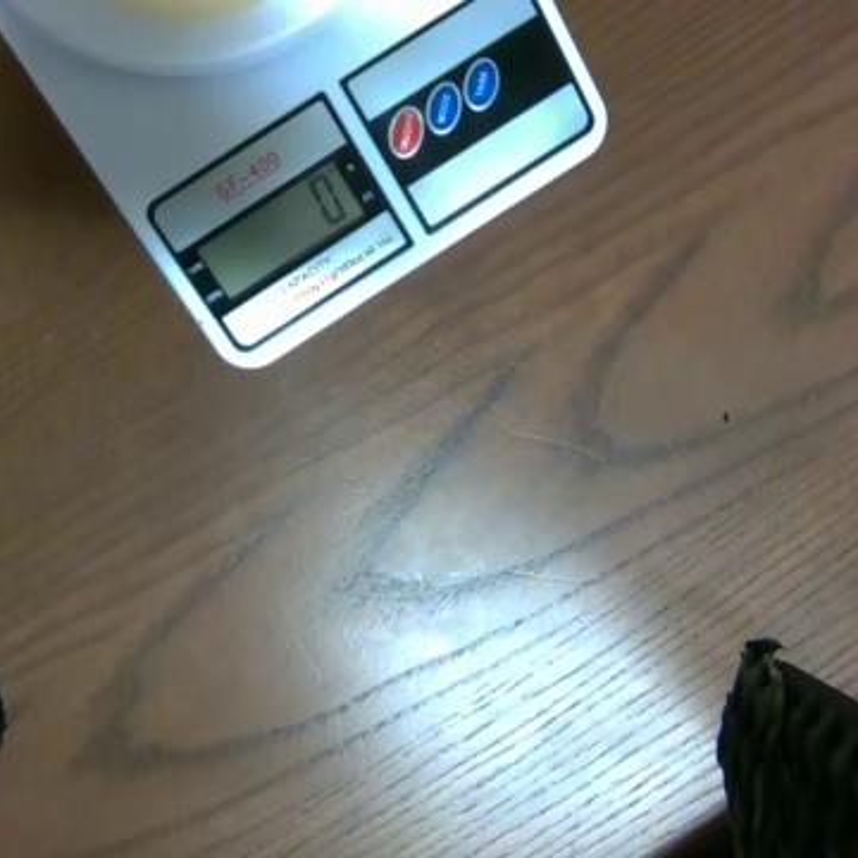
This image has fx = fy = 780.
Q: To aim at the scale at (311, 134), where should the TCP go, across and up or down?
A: 1.8 cm left and 4.8 cm up in the gripper's own frame.
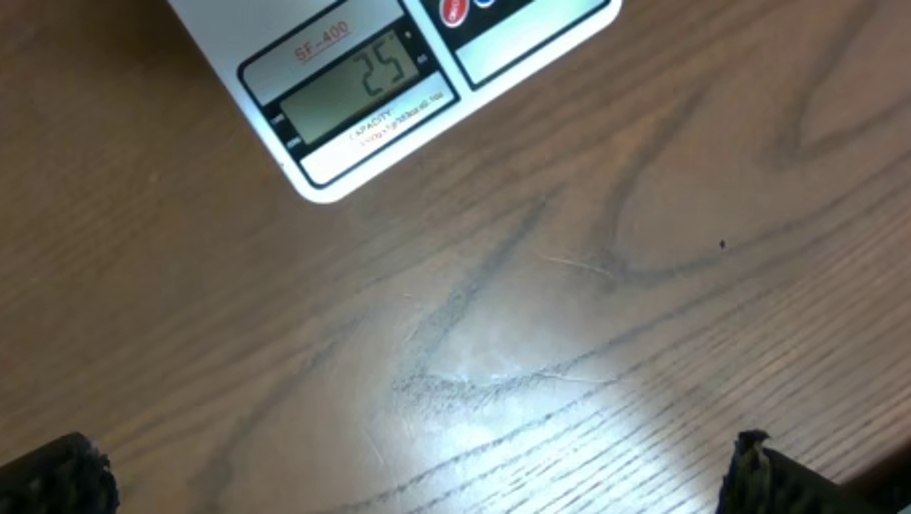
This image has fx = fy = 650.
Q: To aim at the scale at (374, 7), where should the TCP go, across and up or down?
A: 1.8 cm left and 4.8 cm up in the gripper's own frame.
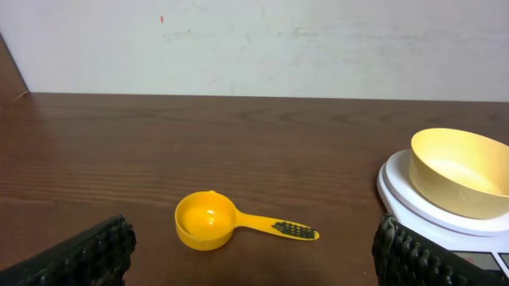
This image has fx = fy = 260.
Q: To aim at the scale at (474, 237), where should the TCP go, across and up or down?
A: 22.1 cm right and 12.8 cm down in the gripper's own frame.
